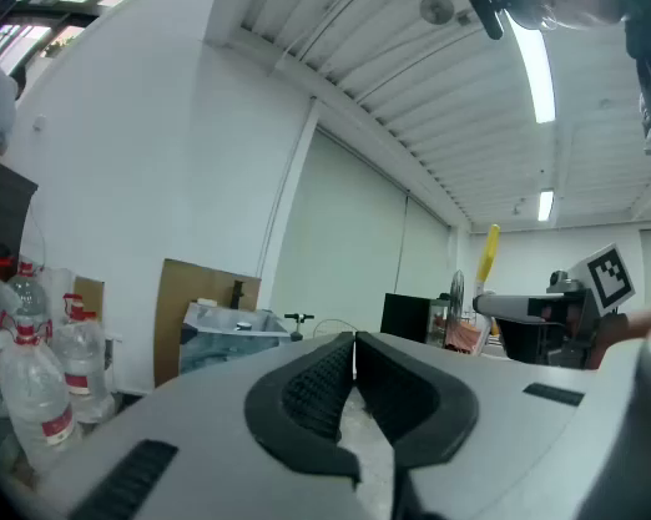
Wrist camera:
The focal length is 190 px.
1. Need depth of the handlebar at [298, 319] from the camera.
140.5 cm.
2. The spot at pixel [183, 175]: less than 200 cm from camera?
Yes.
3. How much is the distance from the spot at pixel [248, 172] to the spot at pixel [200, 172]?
33.1 cm.
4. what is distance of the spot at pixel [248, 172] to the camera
123.5 cm.
